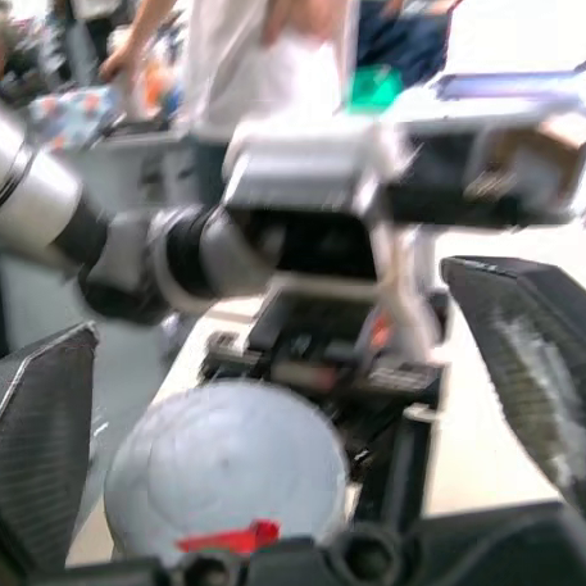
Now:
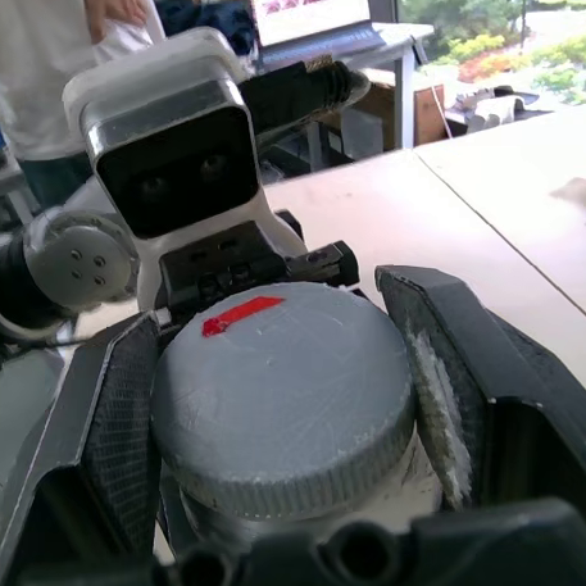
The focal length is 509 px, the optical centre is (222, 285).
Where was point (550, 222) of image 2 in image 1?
out of view
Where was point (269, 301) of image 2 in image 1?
moved
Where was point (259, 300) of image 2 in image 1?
moved
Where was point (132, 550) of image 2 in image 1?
on the gripper
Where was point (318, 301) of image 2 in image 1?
moved
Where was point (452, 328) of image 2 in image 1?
on the gripper
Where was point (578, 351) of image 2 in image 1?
out of view
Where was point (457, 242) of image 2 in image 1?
out of view
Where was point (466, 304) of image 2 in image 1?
on the gripper
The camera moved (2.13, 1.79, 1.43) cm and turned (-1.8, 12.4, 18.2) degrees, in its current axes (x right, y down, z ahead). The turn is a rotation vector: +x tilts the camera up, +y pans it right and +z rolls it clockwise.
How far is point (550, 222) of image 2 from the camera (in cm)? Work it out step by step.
In image 1: out of view, so can't triangulate
Estimated depth ≈ 45.5 cm
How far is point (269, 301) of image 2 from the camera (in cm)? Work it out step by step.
In image 1: it moved, so can't triangulate
Estimated depth ≈ 10.6 cm
